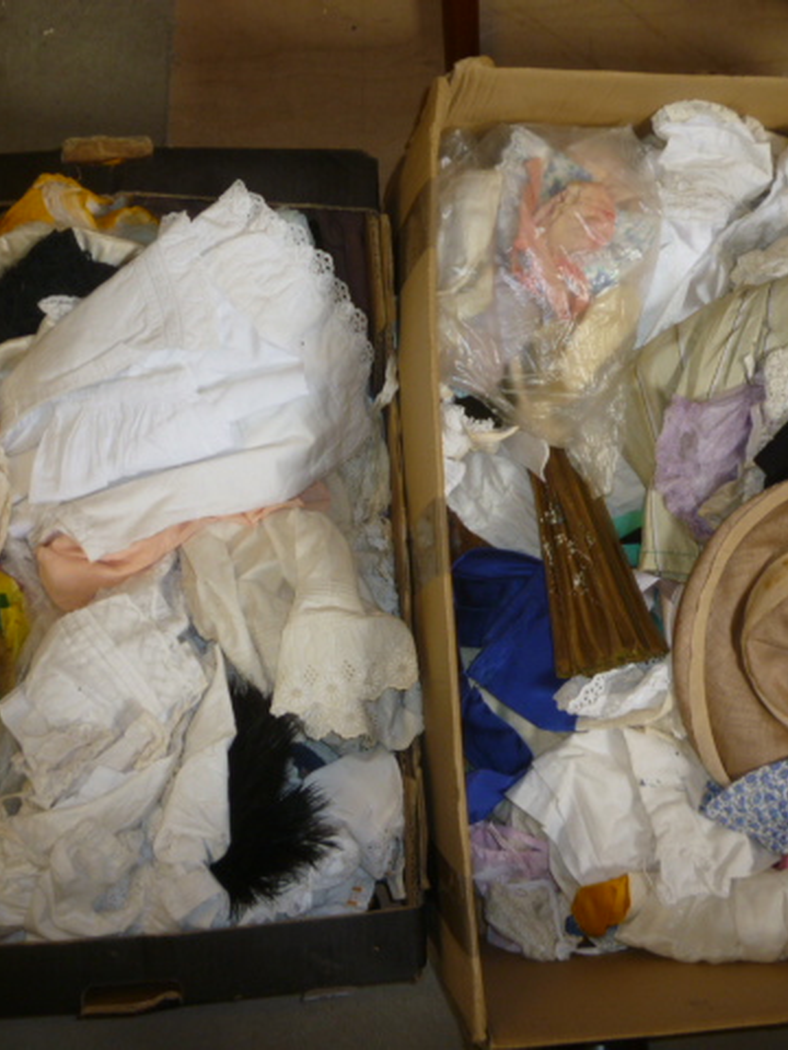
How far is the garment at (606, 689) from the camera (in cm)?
91.5
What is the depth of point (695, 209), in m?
0.953
